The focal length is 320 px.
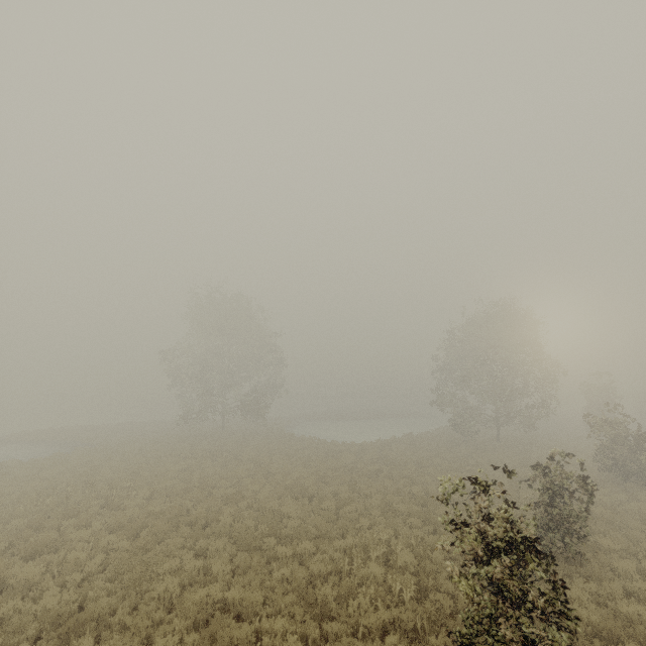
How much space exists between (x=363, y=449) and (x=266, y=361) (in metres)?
17.6

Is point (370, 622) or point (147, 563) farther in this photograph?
point (147, 563)

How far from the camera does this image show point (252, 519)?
14.1 meters

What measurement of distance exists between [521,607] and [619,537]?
34.7ft

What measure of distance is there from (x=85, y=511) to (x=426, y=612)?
14.6 metres

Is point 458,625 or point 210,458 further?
point 210,458

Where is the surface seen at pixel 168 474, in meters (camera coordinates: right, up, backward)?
(-9.86, -9.67, -20.56)

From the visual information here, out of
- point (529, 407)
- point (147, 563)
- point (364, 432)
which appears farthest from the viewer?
point (364, 432)

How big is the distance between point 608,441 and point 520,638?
21239 millimetres

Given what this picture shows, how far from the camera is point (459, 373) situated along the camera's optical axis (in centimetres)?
3244

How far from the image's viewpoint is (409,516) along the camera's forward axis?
47.1ft

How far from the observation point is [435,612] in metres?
7.48

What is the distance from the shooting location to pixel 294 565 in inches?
370

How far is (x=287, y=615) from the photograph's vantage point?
7.72 m

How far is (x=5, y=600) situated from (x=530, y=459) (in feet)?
96.5

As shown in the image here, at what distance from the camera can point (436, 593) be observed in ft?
28.4

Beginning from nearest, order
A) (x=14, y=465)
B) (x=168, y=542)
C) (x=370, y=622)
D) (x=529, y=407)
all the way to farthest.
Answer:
(x=370, y=622) < (x=168, y=542) < (x=14, y=465) < (x=529, y=407)

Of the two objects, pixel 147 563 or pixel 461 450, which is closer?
pixel 147 563

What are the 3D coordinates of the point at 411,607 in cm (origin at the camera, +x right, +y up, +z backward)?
(224, -720, -818)
